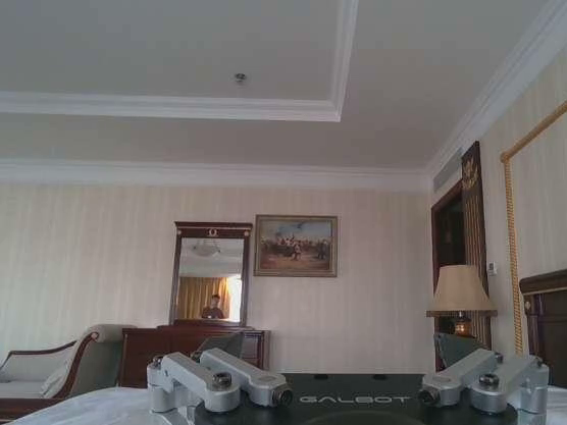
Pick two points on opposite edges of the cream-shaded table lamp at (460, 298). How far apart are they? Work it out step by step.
Real size ~ 36.6 cm
Edges: (435, 291), (495, 309)
Size in the image = sqrt((495 - 435)**2 + (309 - 291)**2) = 63 px
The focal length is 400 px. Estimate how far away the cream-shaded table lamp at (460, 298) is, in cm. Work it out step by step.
Distance from the camera = focal length * real size / size in the image = 400 * 36.6 / 63 = 232.4 cm
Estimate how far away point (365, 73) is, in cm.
252.3
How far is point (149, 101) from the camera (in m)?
3.02
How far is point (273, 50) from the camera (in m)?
2.48
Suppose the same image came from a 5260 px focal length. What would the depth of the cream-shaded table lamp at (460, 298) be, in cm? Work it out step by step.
Distance from the camera = focal length * real size / size in the image = 5260 * 36.6 / 63 = 3055.8 cm
